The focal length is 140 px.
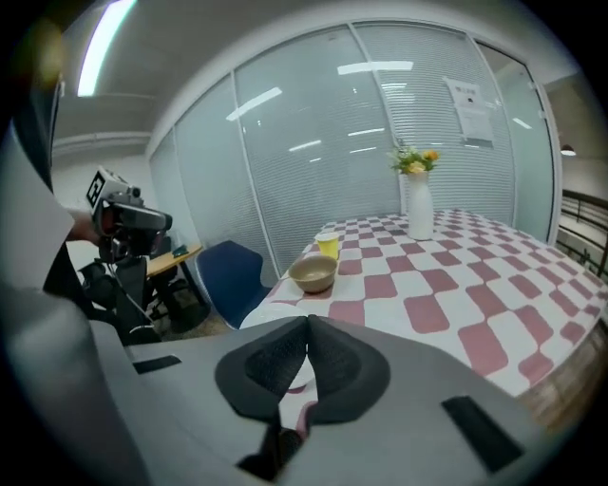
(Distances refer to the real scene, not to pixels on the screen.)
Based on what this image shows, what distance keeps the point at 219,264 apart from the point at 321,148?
1001mm

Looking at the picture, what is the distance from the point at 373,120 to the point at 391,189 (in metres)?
0.493

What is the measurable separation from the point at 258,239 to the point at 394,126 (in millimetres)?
1415

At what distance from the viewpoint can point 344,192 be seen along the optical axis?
3.196ft

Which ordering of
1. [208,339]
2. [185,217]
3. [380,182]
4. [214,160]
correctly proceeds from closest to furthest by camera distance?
[208,339] < [380,182] < [214,160] < [185,217]

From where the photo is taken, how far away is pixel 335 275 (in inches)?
14.90

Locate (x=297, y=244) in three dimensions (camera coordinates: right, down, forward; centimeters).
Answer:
(-7.8, -0.4, 123.8)

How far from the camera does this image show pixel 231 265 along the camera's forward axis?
0.781 metres

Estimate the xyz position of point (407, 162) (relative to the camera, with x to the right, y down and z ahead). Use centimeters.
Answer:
(35.1, -28.9, 40.6)

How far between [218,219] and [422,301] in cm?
171.7

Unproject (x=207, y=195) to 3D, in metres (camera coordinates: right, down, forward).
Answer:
(-1.072, -0.540, 1.336)

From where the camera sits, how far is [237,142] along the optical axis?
104.7cm

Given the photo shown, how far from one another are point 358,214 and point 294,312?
2.992 ft

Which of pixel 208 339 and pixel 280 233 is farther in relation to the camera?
pixel 280 233

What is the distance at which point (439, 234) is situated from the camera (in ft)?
1.493

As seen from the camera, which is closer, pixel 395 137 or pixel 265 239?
pixel 395 137

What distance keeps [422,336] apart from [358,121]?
1.156 metres

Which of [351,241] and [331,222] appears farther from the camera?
[331,222]

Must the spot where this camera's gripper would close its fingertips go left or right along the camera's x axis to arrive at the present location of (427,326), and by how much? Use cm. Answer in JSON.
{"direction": "right", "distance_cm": 19.9}

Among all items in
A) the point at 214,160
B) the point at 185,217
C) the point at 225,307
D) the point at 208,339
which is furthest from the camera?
the point at 185,217

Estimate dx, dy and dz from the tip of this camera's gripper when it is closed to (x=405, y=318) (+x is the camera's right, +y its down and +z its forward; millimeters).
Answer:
(173, 71, 95)

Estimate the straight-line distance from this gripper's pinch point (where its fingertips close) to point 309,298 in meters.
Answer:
0.218

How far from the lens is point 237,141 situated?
3.410 feet

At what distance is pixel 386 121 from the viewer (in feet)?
2.328

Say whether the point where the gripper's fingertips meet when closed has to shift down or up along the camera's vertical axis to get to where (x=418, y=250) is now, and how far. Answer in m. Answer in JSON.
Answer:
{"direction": "up", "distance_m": 0.036}

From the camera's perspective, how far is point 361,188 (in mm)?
929

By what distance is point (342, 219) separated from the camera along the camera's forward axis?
3.444ft
